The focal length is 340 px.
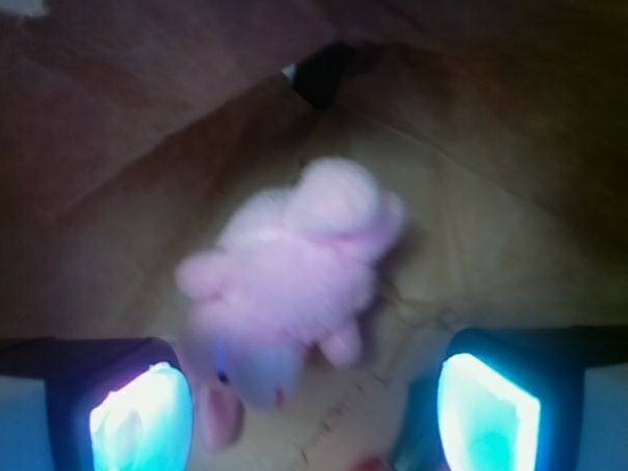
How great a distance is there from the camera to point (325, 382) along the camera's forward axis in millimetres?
113

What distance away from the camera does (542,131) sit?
102 mm

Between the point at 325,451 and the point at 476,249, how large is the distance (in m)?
0.08

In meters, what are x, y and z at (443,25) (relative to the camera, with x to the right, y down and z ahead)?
(0.028, -0.045, 0.071)

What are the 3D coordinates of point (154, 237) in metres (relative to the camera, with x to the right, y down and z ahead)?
(-0.055, 0.001, 0.115)

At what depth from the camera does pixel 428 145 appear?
11.7 cm

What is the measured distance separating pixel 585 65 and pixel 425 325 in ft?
0.28

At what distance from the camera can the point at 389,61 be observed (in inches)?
4.09

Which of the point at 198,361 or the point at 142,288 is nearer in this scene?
the point at 198,361

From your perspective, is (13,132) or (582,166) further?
(582,166)

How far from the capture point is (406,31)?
74 millimetres

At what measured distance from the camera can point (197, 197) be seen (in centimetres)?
11.8

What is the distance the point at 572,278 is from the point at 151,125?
130mm

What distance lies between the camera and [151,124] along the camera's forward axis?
0.233 feet

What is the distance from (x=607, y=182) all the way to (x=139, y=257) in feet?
0.50

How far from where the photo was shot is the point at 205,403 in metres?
0.10

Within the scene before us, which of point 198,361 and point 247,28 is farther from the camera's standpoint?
point 198,361

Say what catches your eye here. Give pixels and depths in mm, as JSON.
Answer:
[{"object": "pink bunny", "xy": [294, 278], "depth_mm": 81}]
